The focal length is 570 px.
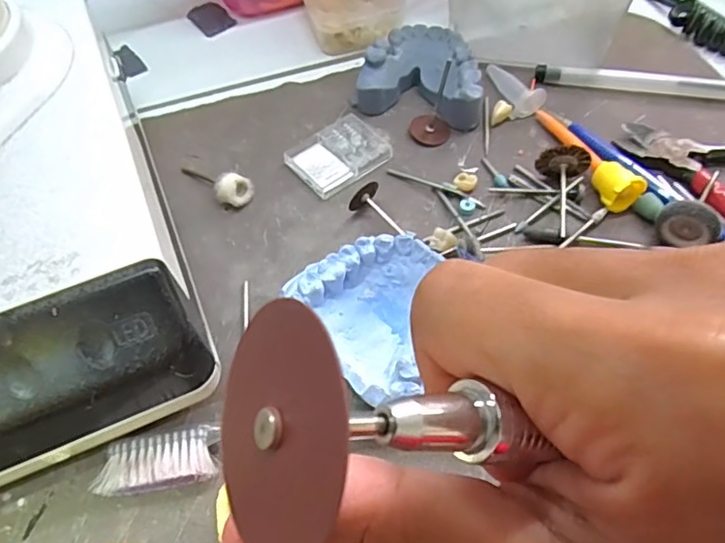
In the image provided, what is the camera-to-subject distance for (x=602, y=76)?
0.309 meters

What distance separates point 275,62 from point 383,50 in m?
0.077

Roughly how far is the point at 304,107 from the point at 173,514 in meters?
0.212

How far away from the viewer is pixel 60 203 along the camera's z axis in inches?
7.51

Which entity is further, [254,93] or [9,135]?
[254,93]

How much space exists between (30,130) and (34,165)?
0.060ft

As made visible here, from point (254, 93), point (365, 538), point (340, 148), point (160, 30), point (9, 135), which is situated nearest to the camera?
point (365, 538)

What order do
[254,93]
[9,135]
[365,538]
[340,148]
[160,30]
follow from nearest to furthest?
[365,538]
[9,135]
[340,148]
[254,93]
[160,30]

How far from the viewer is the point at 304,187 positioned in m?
0.281

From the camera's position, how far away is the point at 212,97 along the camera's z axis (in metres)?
0.322

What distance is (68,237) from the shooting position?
0.596 feet

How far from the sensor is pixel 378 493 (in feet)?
0.308

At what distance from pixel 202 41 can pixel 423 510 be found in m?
0.336

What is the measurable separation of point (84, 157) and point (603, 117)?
0.808 feet

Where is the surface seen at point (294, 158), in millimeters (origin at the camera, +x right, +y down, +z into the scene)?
(-34, -56, 284)

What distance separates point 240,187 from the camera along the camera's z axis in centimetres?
26.8

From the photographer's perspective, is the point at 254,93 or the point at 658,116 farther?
the point at 254,93

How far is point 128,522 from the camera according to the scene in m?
0.198

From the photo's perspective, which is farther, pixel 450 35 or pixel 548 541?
pixel 450 35

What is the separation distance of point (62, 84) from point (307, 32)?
0.168 m

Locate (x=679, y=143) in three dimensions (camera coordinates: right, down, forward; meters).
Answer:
(0.151, -0.061, 0.272)

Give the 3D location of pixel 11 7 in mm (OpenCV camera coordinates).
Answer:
(-137, -103, 222)

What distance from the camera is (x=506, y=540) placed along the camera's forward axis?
0.311 ft
